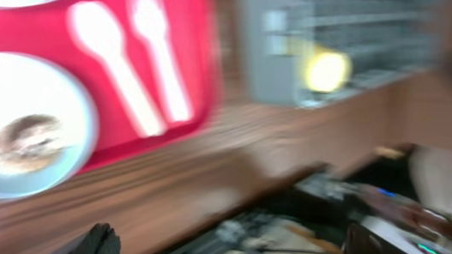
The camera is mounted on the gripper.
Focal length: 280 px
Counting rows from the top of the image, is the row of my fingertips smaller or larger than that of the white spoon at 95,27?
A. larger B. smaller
A
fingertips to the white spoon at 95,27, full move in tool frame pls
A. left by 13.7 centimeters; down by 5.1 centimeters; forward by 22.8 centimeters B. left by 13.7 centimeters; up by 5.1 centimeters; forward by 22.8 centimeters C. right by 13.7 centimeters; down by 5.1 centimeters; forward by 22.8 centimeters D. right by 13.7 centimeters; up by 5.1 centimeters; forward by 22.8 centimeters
B
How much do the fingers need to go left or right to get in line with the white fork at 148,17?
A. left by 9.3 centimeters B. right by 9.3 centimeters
A
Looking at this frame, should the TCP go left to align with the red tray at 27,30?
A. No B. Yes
B
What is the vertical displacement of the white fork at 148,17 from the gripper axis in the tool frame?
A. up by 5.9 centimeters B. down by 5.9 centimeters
A
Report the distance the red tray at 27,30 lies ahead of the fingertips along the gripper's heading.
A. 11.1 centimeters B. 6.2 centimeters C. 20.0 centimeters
C
